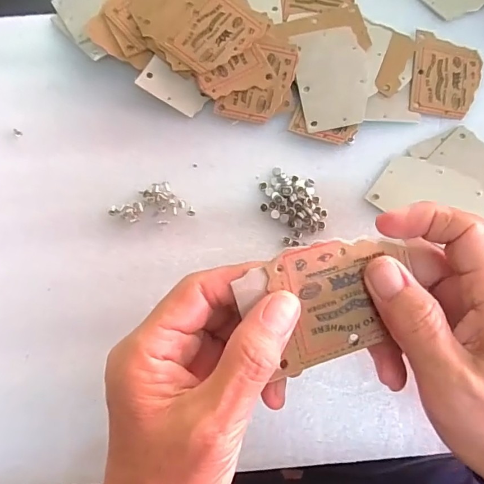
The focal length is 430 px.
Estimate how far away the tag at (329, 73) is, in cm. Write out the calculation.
Edge pixels: (325, 29), (341, 127)
Physical span ≈ 7.7 cm
Span in pixels = √((341 - 325)² + (127 - 29)²) = 99 px
Depth = focal length · physical span / span in pixels = 430 · 7.7 / 99 = 33.4 cm
